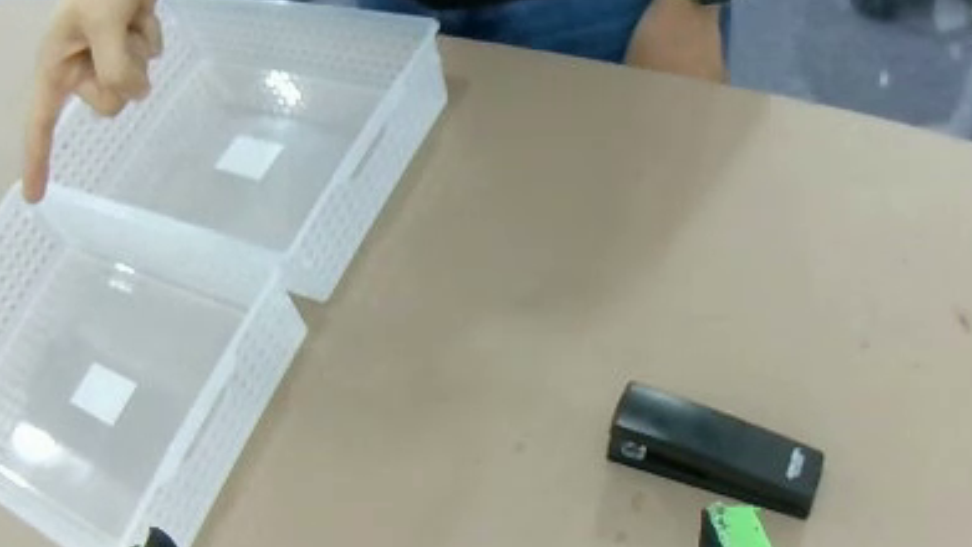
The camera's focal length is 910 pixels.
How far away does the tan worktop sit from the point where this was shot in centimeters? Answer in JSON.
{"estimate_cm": 56.5}
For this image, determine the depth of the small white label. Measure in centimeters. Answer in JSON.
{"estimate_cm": 60.2}
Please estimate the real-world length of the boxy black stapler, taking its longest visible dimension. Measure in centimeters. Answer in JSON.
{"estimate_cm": 11.3}
